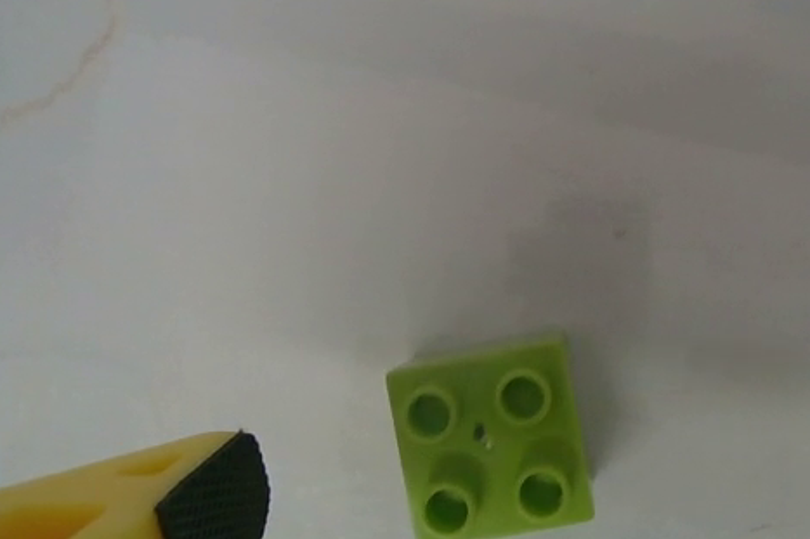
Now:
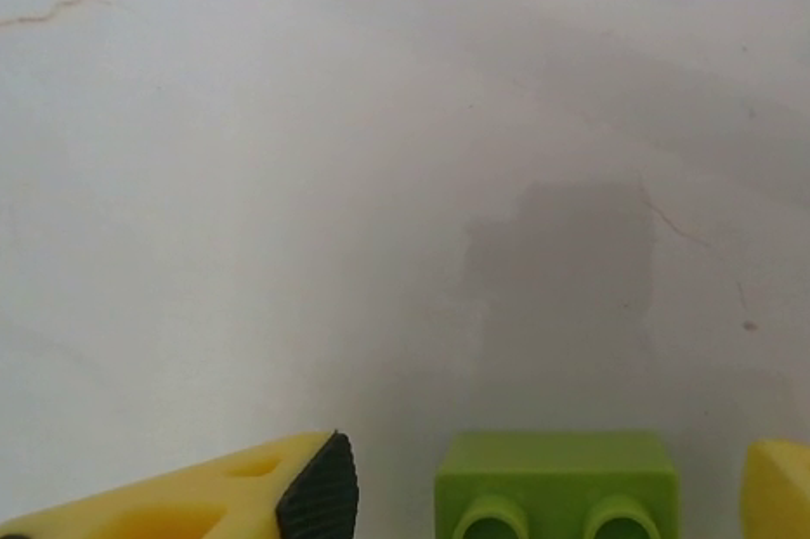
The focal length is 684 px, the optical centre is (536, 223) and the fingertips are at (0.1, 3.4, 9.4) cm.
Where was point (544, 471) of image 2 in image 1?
[462, 358]
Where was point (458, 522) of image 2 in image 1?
[403, 402]
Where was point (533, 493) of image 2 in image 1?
[457, 376]
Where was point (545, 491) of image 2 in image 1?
[466, 373]
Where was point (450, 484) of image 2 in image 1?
[395, 378]
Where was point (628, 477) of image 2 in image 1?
[523, 352]
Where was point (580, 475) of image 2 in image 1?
[489, 358]
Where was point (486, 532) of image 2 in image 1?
[427, 408]
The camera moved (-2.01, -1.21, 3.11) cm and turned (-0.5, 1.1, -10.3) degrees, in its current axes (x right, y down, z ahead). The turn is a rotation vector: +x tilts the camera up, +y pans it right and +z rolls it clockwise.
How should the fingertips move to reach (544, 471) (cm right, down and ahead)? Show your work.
Same point in image 1: (462, 358)
Lens distortion: small
Corrected for the turn = (462, 358) rotated by (0.5, -1.1, 10.3) degrees = (426, 336)
Shift in y = 336 - 471 = -135 px
Pixels from centre = 336 - 223 = 113 px
Depth = (focal length * move down - pixels from centre * move ahead) / shift = (684 * (-1.21) - 113 * 3.11) / (-135) = (-827.64 - 351.43) / (-135) = -1179.07 / (-135) = 8.7 cm
Right of the camera = (x - centre x) * depth / focal length = (544 - 536) * 8.7 / 684 = 0.1 cm
Down from the camera = (y - centre y) * depth / focal length = (471 - 223) * 8.7 / 684 = 3.2 cm
Offset = (right, down, depth) - fingertips = (0.1, 3.2, 8.7) - (0.1, 3.4, 9.4) = (0.0, -0.2, -0.7) cm
Would closing now pinch that exact spot? yes
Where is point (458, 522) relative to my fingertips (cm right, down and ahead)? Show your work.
Same point in image 1: (403, 402)
Lens distortion: small
Corrected for the turn = (403, 402) rotated by (0.5, -1.1, 10.3) degrees = (360, 369)
Shift in y = 369 - 522 = -153 px
Pixels from centre = 369 - 223 = 146 px
Depth = (focal length * move down - pixels from centre * move ahead) / shift = (684 * (-1.21) - 146 * 3.11) / (-153) = (-827.64 - 454.06) / (-153) = -1281.7 / (-153) = 8.4 cm
Right of the camera = (x - centre x) * depth / focal length = (458 - 536) * 8.4 / 684 = -1.0 cm
Down from the camera = (y - centre y) * depth / focal length = (522 - 223) * 8.4 / 684 = 3.7 cm
Offset = (right, down, depth) - fingertips = (-1.0, 3.7, 8.4) - (0.1, 3.4, 9.4) = (-1.1, 0.3, -1.0) cm
Would closing now pinch that exact spot? yes
